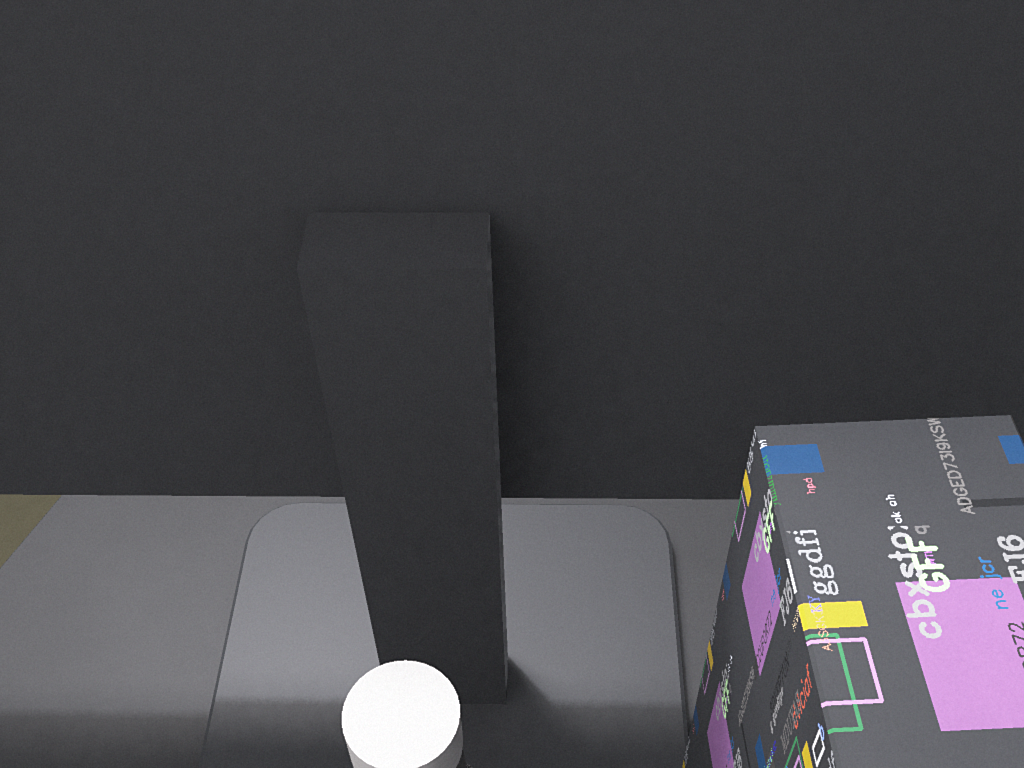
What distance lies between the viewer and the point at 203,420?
0.429 m

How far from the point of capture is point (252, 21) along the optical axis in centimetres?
30.7

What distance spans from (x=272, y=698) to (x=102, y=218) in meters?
0.268

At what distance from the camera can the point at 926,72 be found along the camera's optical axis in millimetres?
314

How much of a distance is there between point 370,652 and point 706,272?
27.9 centimetres

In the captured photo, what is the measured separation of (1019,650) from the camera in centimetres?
21.9

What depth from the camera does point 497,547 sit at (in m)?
0.440

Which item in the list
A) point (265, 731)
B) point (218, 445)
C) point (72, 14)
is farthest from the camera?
point (265, 731)

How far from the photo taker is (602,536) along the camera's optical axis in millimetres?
596

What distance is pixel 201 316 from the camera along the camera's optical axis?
0.389 m

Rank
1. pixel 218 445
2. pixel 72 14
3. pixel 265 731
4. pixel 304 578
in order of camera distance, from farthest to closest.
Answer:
pixel 304 578
pixel 265 731
pixel 218 445
pixel 72 14

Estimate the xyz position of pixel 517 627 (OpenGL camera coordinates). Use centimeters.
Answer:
(0.3, -11.8, -56.1)

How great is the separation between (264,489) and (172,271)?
0.117m

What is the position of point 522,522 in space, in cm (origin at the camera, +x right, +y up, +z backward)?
(0.5, -7.2, -60.3)

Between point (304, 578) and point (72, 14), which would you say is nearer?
point (72, 14)

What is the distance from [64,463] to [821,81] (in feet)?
1.025

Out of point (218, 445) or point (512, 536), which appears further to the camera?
point (512, 536)

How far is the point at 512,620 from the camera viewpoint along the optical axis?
0.564m

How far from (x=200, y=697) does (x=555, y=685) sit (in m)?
0.169

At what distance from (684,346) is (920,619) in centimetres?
18.1

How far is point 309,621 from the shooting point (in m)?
0.566

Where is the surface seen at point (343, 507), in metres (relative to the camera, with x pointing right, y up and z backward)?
(-0.089, -0.065, -0.611)
